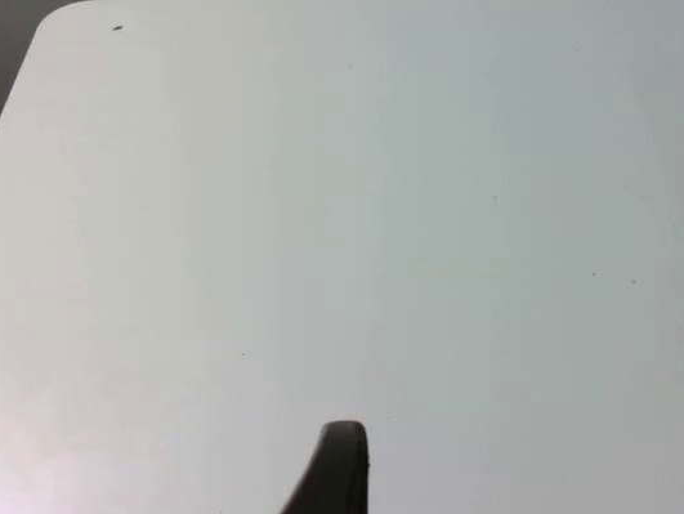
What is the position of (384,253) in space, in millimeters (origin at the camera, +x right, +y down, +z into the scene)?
(28, -3, 516)

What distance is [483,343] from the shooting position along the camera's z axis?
463mm

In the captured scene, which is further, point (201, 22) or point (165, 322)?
point (201, 22)

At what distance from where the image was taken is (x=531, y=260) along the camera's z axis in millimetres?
501

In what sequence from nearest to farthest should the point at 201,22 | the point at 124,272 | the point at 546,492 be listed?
the point at 546,492
the point at 124,272
the point at 201,22

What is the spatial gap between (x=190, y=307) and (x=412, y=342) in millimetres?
142

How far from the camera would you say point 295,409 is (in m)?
0.443

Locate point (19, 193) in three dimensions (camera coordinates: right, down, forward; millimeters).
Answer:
(-235, -46, 584)

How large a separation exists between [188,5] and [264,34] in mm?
94

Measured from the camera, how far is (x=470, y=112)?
0.601 metres

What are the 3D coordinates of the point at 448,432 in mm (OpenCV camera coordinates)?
(58, 95, 427)

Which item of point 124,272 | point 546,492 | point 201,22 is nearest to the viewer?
point 546,492

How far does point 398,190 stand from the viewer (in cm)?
55.3

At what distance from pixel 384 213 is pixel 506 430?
0.586 feet

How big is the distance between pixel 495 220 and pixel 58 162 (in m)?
0.330

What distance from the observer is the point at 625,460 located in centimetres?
40.9

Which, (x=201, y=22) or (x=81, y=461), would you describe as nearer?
(x=81, y=461)

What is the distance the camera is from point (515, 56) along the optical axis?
64.3 cm

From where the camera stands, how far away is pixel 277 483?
1.356 ft

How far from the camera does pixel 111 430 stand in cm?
44.3

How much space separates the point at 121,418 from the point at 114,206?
0.177m

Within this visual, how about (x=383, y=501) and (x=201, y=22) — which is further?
(x=201, y=22)

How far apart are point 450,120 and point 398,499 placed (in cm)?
30.2
